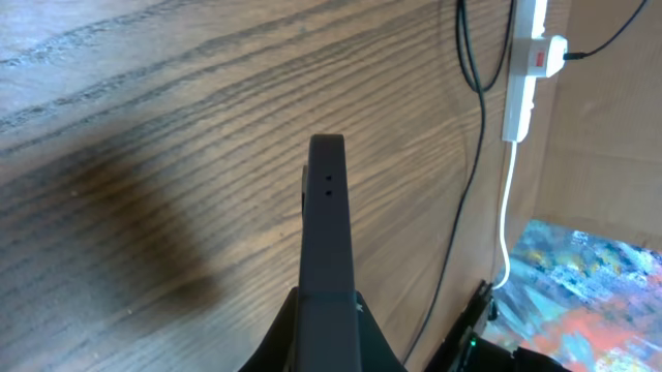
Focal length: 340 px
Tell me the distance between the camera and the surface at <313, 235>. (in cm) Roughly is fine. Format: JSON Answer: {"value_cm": 8}
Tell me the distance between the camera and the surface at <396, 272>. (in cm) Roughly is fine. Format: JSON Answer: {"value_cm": 35}
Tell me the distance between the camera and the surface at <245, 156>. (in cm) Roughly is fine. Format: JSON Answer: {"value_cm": 17}
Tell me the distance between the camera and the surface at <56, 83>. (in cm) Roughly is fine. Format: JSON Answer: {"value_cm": 11}
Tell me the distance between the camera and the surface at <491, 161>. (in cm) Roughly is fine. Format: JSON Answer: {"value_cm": 52}
